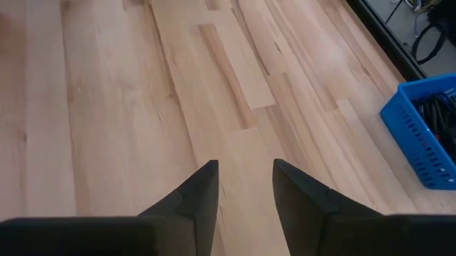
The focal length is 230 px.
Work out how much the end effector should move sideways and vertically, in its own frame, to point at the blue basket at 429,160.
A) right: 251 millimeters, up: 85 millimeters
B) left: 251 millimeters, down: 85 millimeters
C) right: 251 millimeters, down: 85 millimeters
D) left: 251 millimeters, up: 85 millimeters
C
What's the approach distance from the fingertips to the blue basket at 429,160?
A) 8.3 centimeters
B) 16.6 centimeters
B
